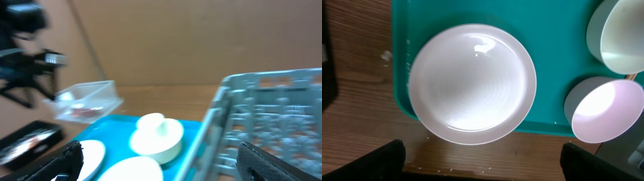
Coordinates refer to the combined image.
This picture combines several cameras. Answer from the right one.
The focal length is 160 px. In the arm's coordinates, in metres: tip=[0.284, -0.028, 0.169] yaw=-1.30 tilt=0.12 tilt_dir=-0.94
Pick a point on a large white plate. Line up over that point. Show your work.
Large white plate: at (472, 82)
Going straight down, the gripper lands at: (471, 69)
Offset right in the image ≈ 0.002 m
Offset up in the image ≈ -0.022 m
Image right, in the arm's axes = (cos(yaw), sin(yaw)) = (cos(-1.30), sin(-1.30)) = (0.267, -0.964)
Image up, in the arm's axes = (-sin(yaw), cos(yaw)) = (0.964, 0.267)
Move = offset right * image right + offset up * image up = 0.002 * (0.267, -0.964) + (-0.022) * (0.964, 0.267) = (-0.021, -0.008) m
New position = tip + move = (0.284, -0.028) + (-0.021, -0.008) = (0.263, -0.036) m
Length of the move = sqrt((-0.021)^2 + (-0.008)^2) = 0.022 m
Already lined up (within 0.02 m)? 0.022 >= 0.02, so no
